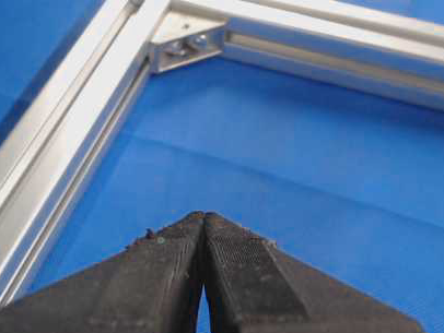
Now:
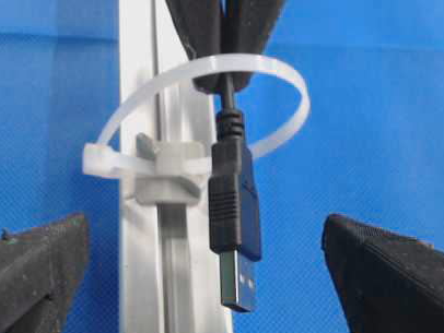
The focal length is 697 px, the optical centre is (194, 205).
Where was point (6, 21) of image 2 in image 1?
out of view
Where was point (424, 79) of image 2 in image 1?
out of view
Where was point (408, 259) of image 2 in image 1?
on the gripper
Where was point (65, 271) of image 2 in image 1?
on the gripper
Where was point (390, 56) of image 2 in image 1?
out of view
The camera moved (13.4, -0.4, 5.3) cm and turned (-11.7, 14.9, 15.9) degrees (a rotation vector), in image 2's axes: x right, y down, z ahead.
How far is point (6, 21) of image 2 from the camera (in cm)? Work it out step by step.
Match in image 1: out of view, so can't triangulate
Depth by eye ≈ 26.6 cm
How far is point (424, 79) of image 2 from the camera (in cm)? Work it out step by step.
Match in image 1: out of view, so can't triangulate
Depth by eye ≈ 27.3 cm
